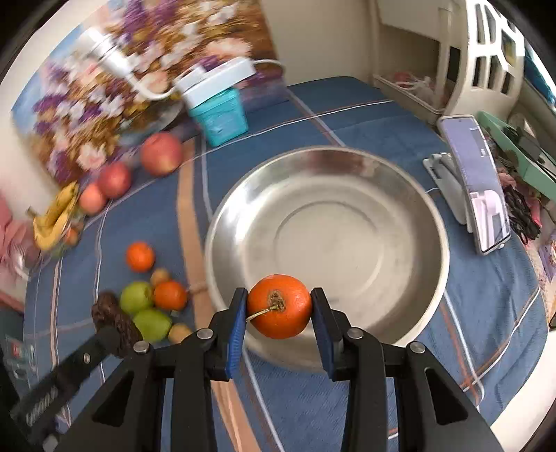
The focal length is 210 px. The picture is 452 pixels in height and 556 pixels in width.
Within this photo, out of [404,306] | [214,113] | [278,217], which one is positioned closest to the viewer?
[404,306]

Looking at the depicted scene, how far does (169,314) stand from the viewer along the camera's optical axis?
0.678 feet

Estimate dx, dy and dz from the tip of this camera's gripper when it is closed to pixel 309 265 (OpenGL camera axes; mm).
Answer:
(31, 11, -75)

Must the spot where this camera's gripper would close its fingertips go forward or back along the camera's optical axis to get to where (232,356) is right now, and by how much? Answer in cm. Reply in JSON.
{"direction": "back", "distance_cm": 5.7}

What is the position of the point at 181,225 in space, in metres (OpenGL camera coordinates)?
(-0.124, 0.017, -0.256)

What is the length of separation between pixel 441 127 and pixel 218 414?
373mm

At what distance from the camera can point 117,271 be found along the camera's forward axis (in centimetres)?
25.2

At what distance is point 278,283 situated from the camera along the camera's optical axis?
0.355ft

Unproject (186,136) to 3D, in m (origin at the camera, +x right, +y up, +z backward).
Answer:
(-0.181, 0.206, -0.364)

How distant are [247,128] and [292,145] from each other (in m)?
0.103

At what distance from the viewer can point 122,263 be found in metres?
0.256

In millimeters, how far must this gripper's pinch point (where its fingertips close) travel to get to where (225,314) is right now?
45

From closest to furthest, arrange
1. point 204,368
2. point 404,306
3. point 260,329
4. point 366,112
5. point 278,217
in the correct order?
point 204,368
point 260,329
point 404,306
point 278,217
point 366,112

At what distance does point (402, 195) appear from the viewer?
0.198 m

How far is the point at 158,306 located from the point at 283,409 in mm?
161

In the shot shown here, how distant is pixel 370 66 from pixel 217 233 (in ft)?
1.810

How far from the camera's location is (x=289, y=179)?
0.804 ft

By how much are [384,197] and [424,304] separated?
126 millimetres

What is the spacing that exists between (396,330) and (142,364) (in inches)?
6.73

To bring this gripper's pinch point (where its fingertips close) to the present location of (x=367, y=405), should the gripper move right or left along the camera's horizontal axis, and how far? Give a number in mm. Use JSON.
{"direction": "right", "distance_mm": 24}

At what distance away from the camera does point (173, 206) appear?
27.6cm

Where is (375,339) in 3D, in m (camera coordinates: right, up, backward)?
(0.038, -0.039, -0.070)

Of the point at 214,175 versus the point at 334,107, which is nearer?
the point at 214,175

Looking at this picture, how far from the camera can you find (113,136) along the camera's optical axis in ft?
0.981

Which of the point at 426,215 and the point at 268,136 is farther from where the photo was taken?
the point at 268,136

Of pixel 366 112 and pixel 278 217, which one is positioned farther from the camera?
pixel 366 112

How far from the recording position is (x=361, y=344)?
0.068 metres
